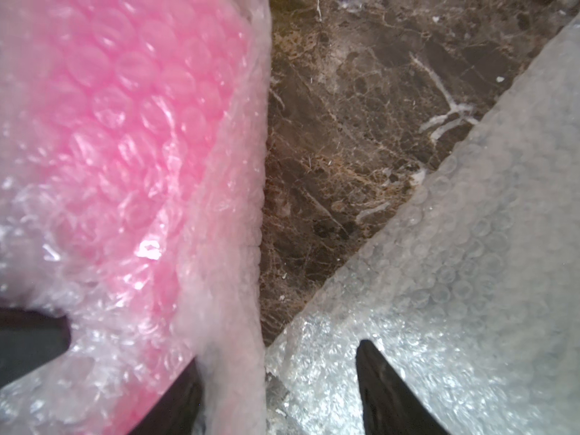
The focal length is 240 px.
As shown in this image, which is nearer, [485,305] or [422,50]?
[485,305]

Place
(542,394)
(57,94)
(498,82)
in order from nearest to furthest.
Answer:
1. (57,94)
2. (542,394)
3. (498,82)

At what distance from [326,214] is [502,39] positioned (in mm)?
152

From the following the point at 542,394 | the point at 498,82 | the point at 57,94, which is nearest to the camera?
the point at 57,94

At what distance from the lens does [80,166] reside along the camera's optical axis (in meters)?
0.069

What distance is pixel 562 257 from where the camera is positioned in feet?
0.431

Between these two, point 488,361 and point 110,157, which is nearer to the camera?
point 110,157

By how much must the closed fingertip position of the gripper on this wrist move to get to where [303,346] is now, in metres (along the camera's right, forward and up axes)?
(0.009, 0.062, -0.027)

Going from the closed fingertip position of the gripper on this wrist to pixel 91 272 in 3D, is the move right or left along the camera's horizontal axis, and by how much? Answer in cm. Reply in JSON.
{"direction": "left", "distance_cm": 6.3}

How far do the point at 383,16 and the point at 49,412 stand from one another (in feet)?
0.835

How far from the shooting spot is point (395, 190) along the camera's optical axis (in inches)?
6.28

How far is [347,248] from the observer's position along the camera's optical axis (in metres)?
0.162

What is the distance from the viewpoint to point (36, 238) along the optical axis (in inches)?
2.81

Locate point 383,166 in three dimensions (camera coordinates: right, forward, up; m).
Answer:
(0.061, 0.161, 0.031)

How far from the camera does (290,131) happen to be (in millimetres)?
169

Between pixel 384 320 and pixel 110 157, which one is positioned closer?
pixel 110 157

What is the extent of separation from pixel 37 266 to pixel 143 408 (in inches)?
2.22

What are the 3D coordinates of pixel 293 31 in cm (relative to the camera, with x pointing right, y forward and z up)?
(0.2, 17.1, 12.2)

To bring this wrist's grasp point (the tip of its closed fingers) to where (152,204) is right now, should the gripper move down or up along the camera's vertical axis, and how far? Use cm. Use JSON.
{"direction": "up", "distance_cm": 5.4}

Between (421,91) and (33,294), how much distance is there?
0.211 m

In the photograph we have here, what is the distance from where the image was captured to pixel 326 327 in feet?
0.508

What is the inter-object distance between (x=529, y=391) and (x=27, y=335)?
222mm

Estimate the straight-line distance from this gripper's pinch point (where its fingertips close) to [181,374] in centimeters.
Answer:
3.9

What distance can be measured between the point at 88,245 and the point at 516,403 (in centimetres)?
21.2

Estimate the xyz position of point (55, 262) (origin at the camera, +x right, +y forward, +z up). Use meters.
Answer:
(-0.072, 0.074, -0.013)

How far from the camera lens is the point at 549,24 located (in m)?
0.153

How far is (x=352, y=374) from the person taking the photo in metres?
0.152
